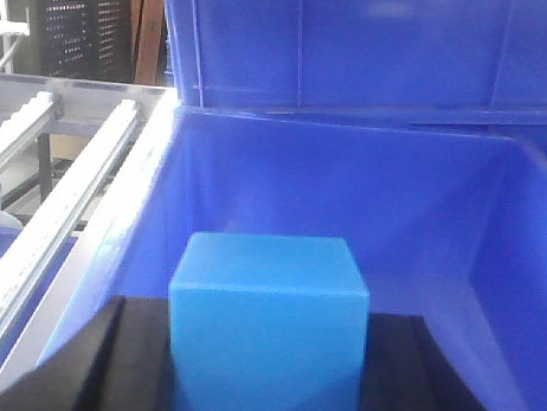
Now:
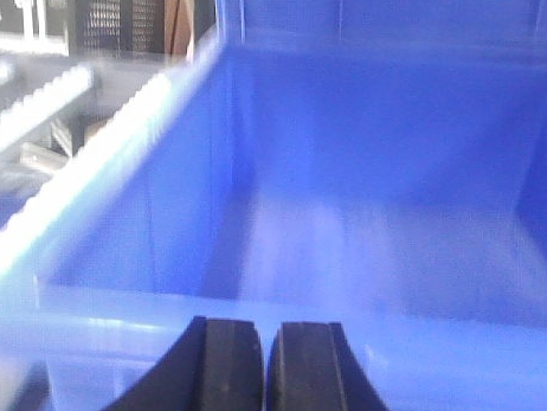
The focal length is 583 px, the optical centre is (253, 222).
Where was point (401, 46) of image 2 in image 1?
[361, 116]
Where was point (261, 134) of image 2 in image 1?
[221, 197]
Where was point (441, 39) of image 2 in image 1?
[399, 108]
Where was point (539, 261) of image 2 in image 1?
[488, 334]
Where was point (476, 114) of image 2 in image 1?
[432, 183]
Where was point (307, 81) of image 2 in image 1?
[266, 148]
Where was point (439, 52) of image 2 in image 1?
[397, 124]
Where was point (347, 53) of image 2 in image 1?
[306, 123]
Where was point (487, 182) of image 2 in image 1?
[442, 246]
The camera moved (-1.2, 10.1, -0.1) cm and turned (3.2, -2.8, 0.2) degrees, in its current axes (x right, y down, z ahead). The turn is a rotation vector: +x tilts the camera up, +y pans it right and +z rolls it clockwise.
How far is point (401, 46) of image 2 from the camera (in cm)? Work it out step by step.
In image 1: (361, 116)
Lens distortion: small
Without the rotation = (361, 116) rotated by (-3.2, 2.8, -0.2) degrees = (389, 148)
Shift in y = 148 − 46 = 102 px
Pixels from centre = 148 − 222 = -74 px
Depth = (focal length × move down − pixels from centre × move ahead) / shift = (583 × 10.1 − (-74) × (-0.1)) / 102 = (5888.3 − 7.4) / 102 = 5880.9 / 102 = 57.7 cm
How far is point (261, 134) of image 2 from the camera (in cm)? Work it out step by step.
In image 1: (221, 197)
Lens distortion: small
Without the rotation = (221, 197) rotated by (-3.2, 2.8, -0.2) degrees = (250, 230)
Shift in y = 230 − 134 = 96 px
Pixels from centre = 230 − 222 = 8 px
Depth = (focal length × move down − pixels from centre × move ahead) / shift = (583 × 10.1 − 8 × (-0.1)) / 96 = (5888.3 − (-0.8)) / 96 = 5889.1 / 96 = 61.3 cm
